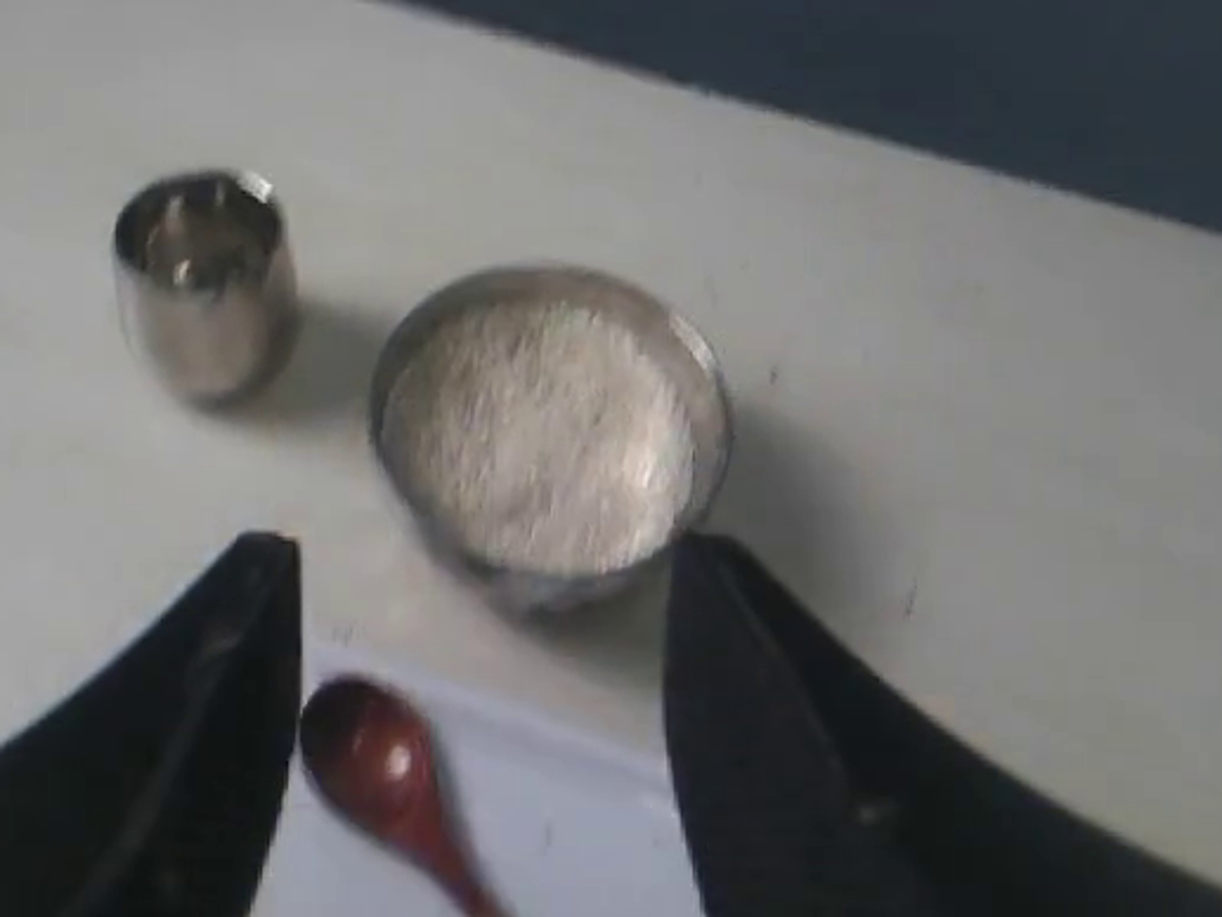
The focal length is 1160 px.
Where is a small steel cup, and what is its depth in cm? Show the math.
Position in the image: (204, 280)
Edge pixels: (183, 173), (231, 405)
Apparent size = √((231 - 183)² + (405 - 173)²) = 237 px
Real size ≈ 10.0 cm
Distance = focal length × real size / apparent size = 1160 × 10.0 / 237 = 48.9 cm
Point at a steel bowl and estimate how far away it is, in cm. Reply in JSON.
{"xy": [549, 433], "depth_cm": 46.9}
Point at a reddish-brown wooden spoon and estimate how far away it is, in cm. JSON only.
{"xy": [377, 762], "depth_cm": 41.1}
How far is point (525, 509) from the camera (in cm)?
44.4
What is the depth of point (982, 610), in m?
0.469
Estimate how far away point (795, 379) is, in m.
0.542
